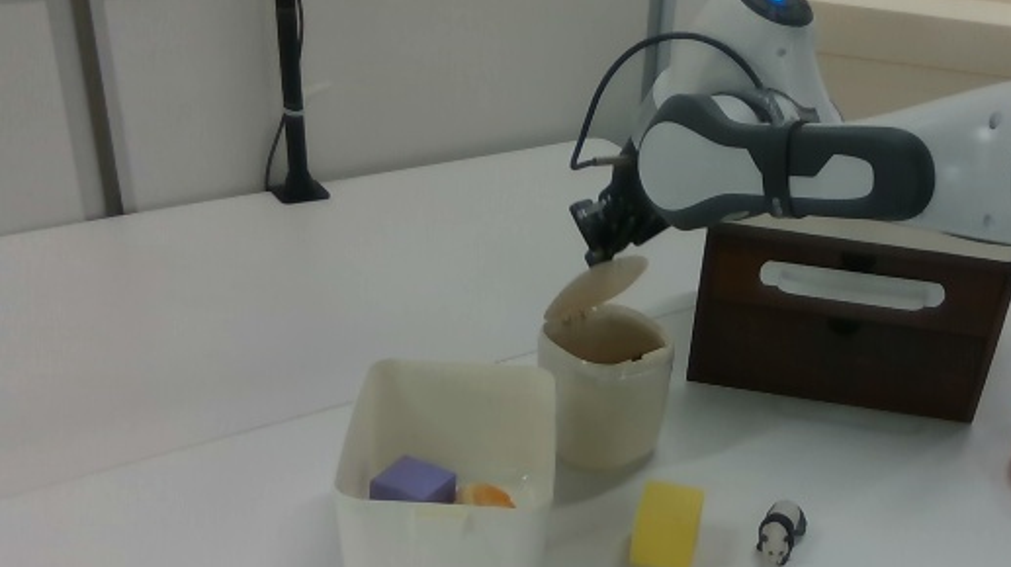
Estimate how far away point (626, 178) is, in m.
1.079
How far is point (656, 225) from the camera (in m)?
1.176
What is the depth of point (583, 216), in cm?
111.0
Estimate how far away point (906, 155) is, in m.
0.765
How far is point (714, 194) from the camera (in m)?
0.875
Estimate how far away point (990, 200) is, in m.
0.757
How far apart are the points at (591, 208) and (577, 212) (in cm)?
1.3
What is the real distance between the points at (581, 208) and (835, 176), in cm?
36.5
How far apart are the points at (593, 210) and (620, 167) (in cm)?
5.0
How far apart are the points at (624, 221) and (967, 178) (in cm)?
42.7
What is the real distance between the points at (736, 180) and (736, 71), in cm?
13.8
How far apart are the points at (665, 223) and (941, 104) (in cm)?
42.9
